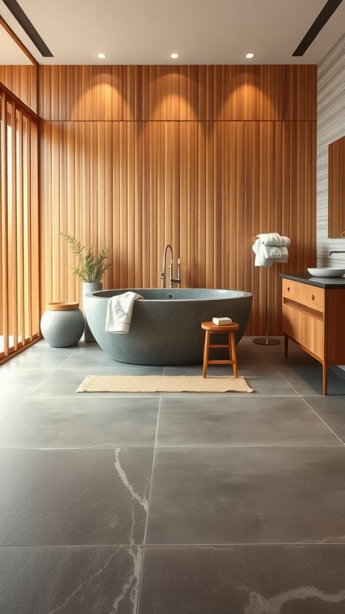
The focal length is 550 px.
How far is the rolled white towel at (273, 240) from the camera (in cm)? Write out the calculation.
Edges: (256, 238), (290, 240)
Actual size ~ 33.6 cm
Apparent size = sqrt((290 - 256)**2 + (240 - 238)**2) = 34 px
Distance = focal length * actual size / apparent size = 550 * 33.6 / 34 = 543.5 cm
